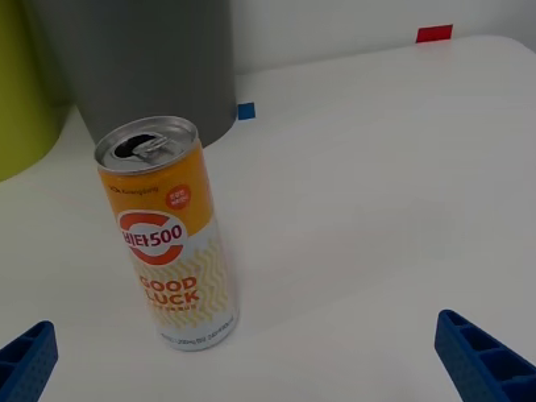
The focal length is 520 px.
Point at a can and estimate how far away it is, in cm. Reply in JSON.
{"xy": [170, 236], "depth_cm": 25.6}
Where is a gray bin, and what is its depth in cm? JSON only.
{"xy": [131, 3], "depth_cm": 40.7}
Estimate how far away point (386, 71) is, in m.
0.596
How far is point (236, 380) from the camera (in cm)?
29.0
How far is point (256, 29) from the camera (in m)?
0.620
